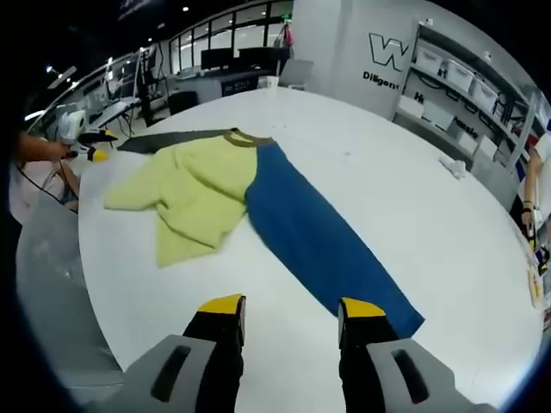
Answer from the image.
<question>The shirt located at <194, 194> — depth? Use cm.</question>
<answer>~28.5 centimetres.</answer>
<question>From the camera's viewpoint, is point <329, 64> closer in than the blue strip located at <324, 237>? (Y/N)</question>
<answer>N.</answer>
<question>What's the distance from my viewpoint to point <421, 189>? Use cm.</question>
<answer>~36.1 centimetres.</answer>
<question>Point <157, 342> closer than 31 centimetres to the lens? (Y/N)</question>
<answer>Y.</answer>
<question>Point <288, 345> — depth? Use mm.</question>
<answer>~159 millimetres.</answer>
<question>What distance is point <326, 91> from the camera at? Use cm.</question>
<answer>~205.7 centimetres.</answer>
